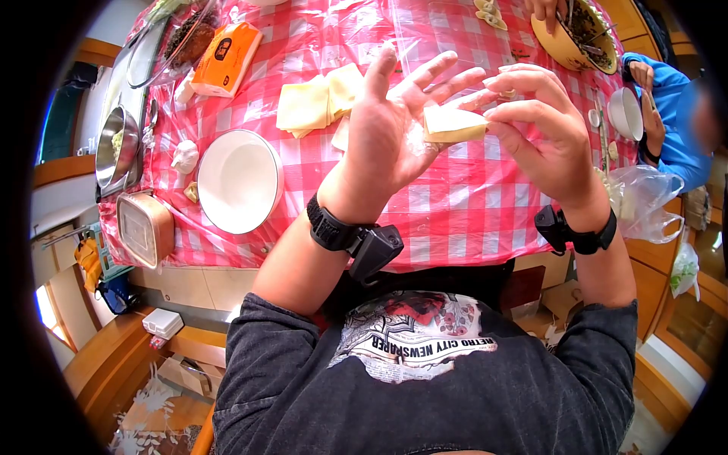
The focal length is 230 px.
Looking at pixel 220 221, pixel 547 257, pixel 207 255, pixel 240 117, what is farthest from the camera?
pixel 547 257

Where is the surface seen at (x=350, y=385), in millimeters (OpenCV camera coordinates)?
(-37, 158, 190)

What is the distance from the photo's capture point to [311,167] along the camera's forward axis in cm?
30.0

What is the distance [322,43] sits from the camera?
25.4 cm

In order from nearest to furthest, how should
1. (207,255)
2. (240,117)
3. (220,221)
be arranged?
1. (220,221)
2. (240,117)
3. (207,255)

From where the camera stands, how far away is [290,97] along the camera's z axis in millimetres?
257

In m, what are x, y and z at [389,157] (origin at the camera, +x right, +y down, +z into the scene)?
(0.001, -0.059, 0.194)

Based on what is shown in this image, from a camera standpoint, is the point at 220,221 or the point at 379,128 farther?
the point at 220,221

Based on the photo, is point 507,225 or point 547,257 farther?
point 547,257

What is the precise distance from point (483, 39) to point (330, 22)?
9.63 inches

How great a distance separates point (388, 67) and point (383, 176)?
9.7cm

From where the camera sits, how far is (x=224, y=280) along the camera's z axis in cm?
106.7

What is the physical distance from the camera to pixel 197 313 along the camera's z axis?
113.6 centimetres

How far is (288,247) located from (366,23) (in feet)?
1.114

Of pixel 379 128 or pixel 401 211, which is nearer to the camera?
pixel 379 128

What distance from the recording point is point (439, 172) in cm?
31.5

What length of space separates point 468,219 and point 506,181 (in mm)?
89

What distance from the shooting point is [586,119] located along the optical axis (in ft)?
1.006

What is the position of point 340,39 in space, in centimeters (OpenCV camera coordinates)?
(-6.9, -27.2, 25.3)

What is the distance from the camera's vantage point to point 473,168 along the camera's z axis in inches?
12.39

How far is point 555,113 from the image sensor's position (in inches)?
5.02

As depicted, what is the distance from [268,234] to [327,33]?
31.6cm

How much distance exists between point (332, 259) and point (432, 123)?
0.576ft
